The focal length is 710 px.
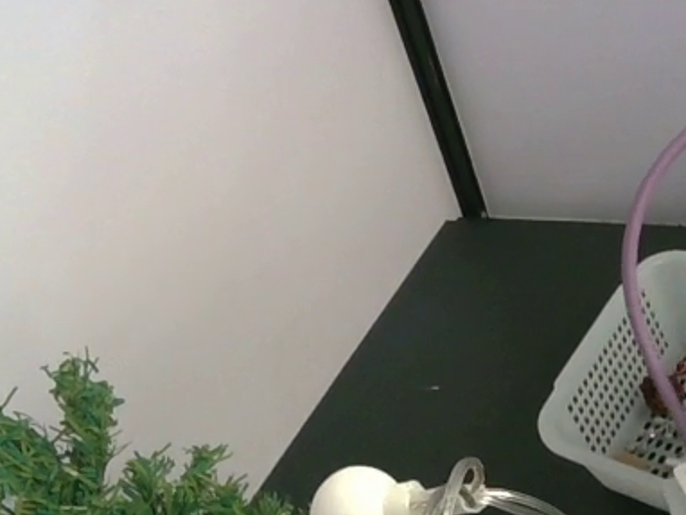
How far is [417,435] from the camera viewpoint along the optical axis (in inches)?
30.16

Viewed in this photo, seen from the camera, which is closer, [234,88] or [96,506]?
[96,506]

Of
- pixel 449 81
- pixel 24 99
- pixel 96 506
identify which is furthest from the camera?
pixel 449 81

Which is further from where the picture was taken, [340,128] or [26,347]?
[340,128]

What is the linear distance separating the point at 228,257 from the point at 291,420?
0.219m

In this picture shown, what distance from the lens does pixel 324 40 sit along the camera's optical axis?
841 millimetres

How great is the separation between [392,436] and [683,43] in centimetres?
55.3

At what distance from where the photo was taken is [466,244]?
100.4cm

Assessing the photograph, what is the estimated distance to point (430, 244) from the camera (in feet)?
3.405

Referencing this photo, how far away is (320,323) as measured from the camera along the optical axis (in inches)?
34.01

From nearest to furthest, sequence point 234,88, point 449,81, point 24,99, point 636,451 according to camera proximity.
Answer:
point 24,99 < point 636,451 < point 234,88 < point 449,81

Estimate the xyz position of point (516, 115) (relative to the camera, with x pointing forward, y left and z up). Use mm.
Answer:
(971, -239, 194)

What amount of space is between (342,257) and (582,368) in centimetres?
35.9

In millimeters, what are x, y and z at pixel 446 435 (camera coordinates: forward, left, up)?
(750, -113, -194)

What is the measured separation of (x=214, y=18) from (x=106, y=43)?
0.124 m

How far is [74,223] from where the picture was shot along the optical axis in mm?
614

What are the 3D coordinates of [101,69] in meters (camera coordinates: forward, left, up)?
(0.627, 0.199, 0.155)

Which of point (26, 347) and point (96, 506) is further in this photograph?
point (26, 347)

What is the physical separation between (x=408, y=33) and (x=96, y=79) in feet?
1.507

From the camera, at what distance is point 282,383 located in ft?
2.686

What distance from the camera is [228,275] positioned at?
29.40 inches

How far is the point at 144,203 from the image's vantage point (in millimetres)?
665

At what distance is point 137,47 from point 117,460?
14.51 inches
